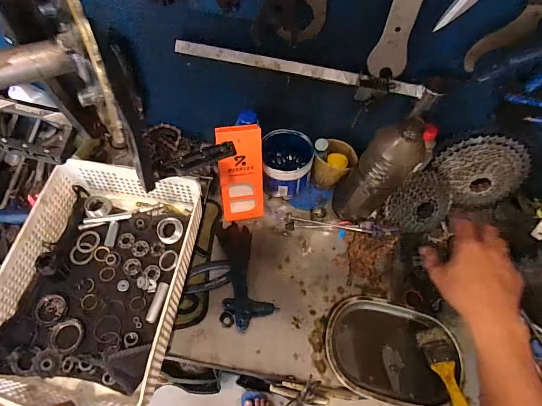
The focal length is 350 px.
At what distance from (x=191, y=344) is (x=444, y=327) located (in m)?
0.420

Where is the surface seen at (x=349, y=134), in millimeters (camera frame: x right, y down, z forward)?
(135, -119, 616)

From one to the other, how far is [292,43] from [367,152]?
0.651ft

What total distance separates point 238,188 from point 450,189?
1.302 feet

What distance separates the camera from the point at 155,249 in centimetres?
56.6

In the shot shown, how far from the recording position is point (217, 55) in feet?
1.677

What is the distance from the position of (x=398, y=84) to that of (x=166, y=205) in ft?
1.384

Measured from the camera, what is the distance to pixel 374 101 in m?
0.524

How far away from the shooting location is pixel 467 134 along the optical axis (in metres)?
0.628

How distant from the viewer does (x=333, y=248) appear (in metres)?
0.681

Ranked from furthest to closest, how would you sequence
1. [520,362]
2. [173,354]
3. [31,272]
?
[173,354]
[31,272]
[520,362]

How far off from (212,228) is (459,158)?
46.7 centimetres

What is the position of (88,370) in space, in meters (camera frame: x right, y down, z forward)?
(-0.251, 0.230, 0.466)

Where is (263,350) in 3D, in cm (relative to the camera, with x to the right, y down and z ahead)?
(-1.3, 24.4, 57.9)

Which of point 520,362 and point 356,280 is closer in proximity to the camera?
point 520,362

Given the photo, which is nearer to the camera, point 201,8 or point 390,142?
point 201,8

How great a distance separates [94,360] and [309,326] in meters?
0.337

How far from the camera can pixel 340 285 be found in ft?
2.114

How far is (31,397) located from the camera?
16.27 inches

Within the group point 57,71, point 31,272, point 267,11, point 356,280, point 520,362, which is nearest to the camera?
point 57,71

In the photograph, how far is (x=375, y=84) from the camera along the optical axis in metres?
0.523

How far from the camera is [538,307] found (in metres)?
0.658

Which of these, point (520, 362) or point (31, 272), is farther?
point (31, 272)
